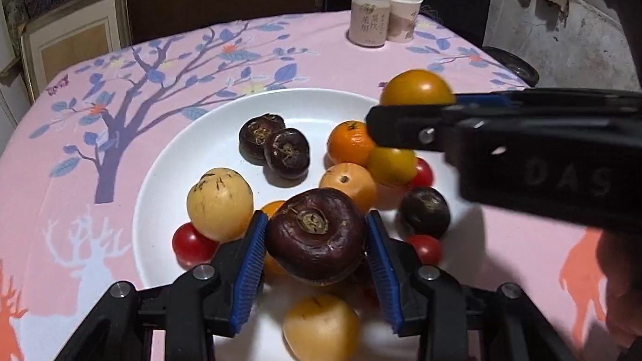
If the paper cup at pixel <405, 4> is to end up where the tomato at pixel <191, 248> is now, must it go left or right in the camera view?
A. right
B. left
B. left
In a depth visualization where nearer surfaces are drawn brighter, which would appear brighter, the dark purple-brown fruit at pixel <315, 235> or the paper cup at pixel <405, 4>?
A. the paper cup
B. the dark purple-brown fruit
B. the dark purple-brown fruit
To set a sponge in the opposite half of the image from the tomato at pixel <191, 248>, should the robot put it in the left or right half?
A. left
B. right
B. right
